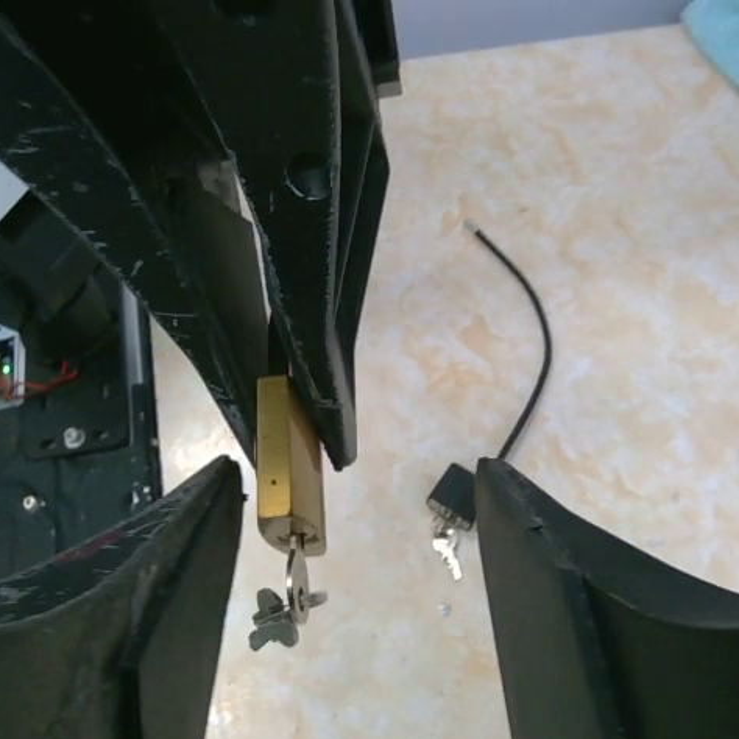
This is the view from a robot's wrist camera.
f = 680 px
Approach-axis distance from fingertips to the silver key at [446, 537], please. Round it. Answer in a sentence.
The fingertips would draw level with the silver key at [446, 537] after a forward move of 5 inches.

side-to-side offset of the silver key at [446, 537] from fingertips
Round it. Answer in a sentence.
The off-center distance of the silver key at [446, 537] from the gripper centerline is 2 inches to the right.

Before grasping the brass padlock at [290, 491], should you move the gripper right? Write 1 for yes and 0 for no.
0

